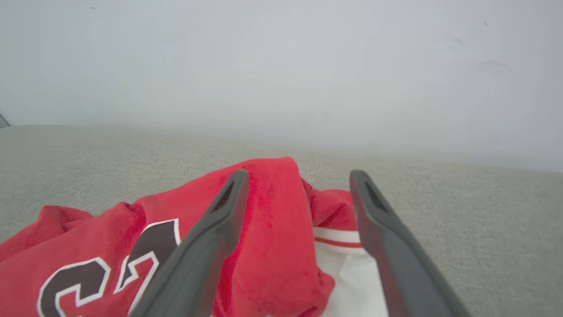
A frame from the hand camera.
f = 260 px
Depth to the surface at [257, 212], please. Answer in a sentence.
The depth is 148 mm.
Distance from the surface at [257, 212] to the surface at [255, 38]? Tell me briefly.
Best guess: 338 mm.
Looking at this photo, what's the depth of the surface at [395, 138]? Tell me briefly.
Maybe 443 mm.
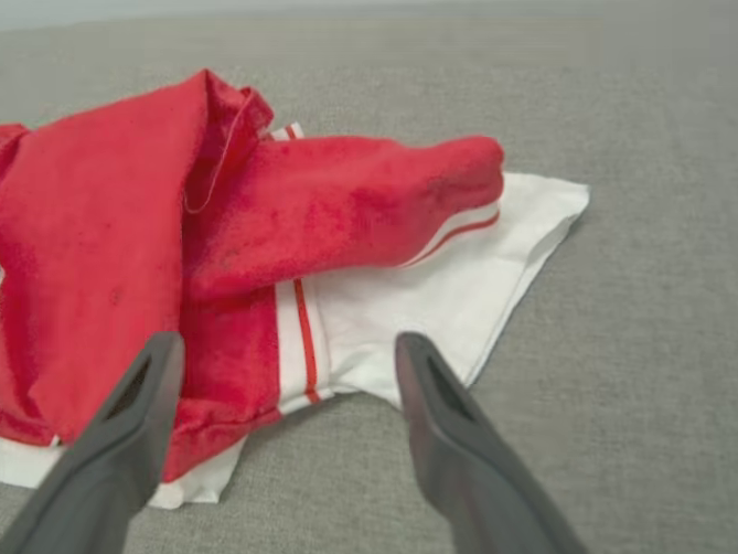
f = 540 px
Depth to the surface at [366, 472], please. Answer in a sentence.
The depth is 185 mm.
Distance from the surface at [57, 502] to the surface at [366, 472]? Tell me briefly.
Best guess: 135 mm.
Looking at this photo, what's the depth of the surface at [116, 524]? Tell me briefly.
Maybe 66 mm.
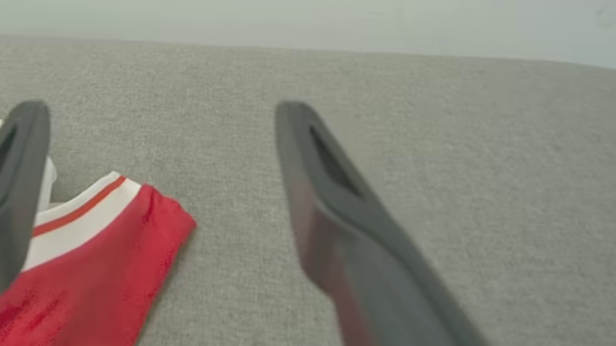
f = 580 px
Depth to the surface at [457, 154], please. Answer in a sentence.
The depth is 387 mm.
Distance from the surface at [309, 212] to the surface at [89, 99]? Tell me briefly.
Best guess: 332 mm.
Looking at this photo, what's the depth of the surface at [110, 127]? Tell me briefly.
Maybe 355 mm.
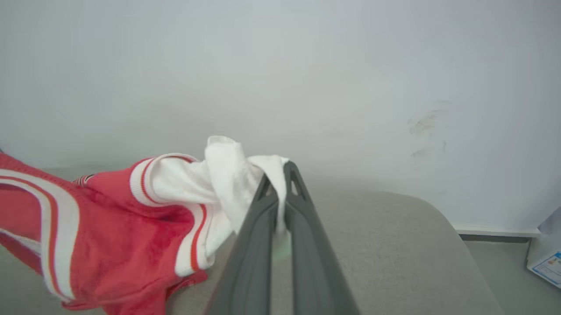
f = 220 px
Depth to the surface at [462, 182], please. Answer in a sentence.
The depth is 588 mm.
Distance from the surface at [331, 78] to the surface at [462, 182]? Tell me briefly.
Best guess: 487 mm.
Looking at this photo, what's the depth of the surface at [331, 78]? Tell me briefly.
Maybe 474 mm.
